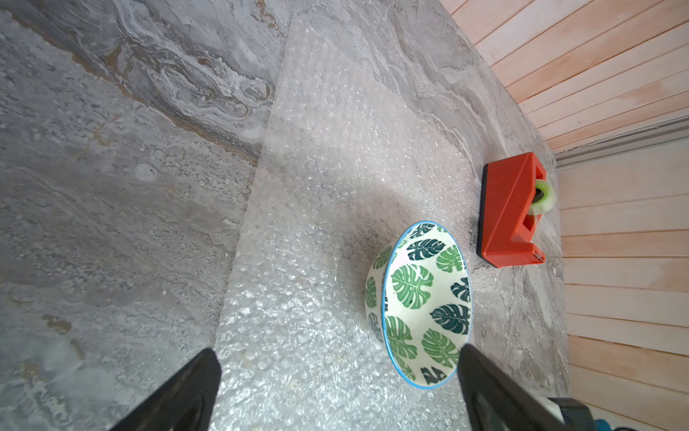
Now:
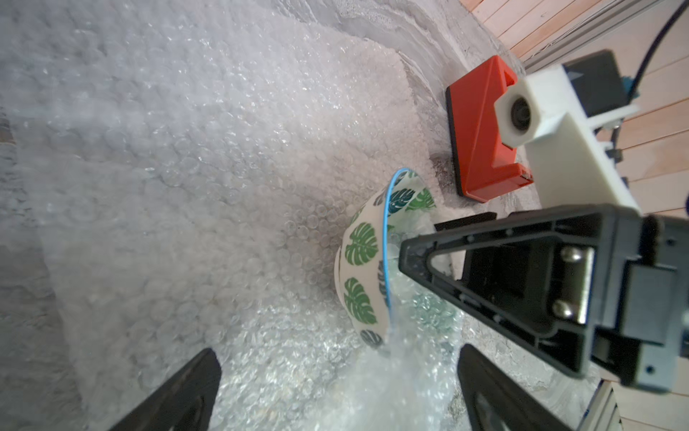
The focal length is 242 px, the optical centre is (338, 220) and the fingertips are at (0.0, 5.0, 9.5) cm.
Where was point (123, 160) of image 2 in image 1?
[271, 170]
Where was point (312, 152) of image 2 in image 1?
[378, 194]
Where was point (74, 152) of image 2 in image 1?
[248, 159]
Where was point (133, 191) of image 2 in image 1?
[271, 191]
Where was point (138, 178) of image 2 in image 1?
[276, 184]
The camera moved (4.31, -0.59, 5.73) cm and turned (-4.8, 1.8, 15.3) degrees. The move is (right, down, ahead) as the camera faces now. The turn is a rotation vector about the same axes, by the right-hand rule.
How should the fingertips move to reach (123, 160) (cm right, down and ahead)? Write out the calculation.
Match in image 1: (271, 170)
Lens distortion: small
Corrected for the turn = (271, 170) rotated by (4.8, -1.8, -15.3) degrees = (248, 169)
Disparity in x = 248 - 123 = 125 px
Pixels from centre = 248 - 338 = -90 px
Depth = (focal length · move right - pixels from centre · move ahead) / disparity = (242 · 4.31 - (-90) · 5.73) / 125 = (1043.02 - (-515.7)) / 125 = 1558.72 / 125 = 12.5 cm
Right of the camera ≈ -11.1 cm
Down from the camera ≈ -2.9 cm
From the fingertips = (right, down, depth) - fingertips = (-11.1, -2.9, 12.5) - (0.0, 5.0, 9.5) = (-11.1, -7.9, 3.0) cm
Is that point where the fingertips would close? no
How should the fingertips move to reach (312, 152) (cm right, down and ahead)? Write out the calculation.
Match in image 1: (378, 194)
Lens distortion: small
Corrected for the turn = (378, 194) rotated by (4.8, -1.8, -15.3) degrees = (360, 165)
Disparity in x = 360 - 312 = 48 px
Pixels from centre = 360 - 338 = 22 px
Depth = (focal length · move right - pixels from centre · move ahead) / disparity = (242 · 4.31 - 22 · 5.73) / 48 = (1043.02 - 126.06) / 48 = 916.96 / 48 = 19.1 cm
Right of the camera ≈ -2.1 cm
Down from the camera ≈ -5.0 cm
From the fingertips = (right, down, depth) - fingertips = (-2.1, -5.0, 19.1) - (0.0, 5.0, 9.5) = (-2.1, -10.0, 9.6) cm
Is that point where the fingertips would close? no
